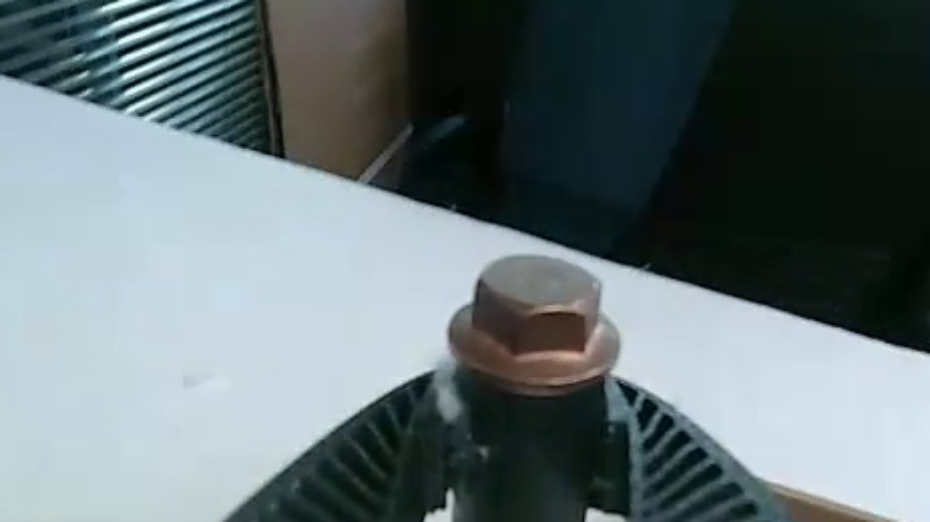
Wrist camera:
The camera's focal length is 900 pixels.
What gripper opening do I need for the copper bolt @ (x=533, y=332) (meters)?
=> around 0.020 m
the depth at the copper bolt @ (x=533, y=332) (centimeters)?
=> around 11.0 cm
